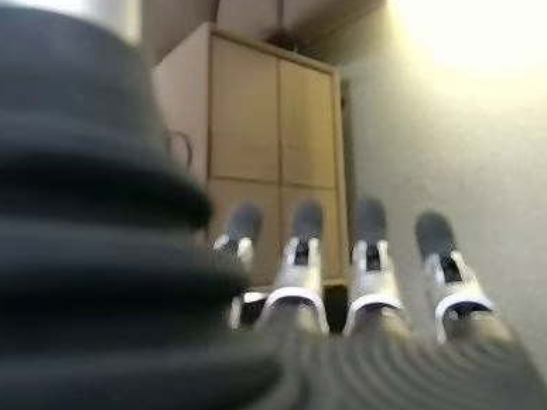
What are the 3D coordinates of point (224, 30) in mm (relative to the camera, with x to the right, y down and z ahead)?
(-89, -311, 743)

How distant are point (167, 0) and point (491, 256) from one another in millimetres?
851

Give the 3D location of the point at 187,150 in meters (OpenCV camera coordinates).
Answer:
(-0.158, -0.100, 0.783)

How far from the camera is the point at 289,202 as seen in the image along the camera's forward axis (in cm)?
78.3

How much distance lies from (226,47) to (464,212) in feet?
1.710

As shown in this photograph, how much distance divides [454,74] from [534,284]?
0.386 m

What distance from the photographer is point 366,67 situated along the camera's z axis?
88.0 centimetres

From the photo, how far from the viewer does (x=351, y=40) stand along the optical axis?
2.960 feet

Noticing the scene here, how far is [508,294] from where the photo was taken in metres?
0.691

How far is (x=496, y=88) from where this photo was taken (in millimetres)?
682

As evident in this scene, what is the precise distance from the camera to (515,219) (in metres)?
0.675

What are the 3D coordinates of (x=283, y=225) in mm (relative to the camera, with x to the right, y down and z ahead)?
(18, 37, 772)

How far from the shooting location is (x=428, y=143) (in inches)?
31.00

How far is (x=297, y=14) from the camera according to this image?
2.561 ft

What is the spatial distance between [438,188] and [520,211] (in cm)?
15.1

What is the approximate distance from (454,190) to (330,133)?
26.7 cm

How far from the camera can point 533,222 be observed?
65.1 centimetres

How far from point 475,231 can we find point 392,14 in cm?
45.7
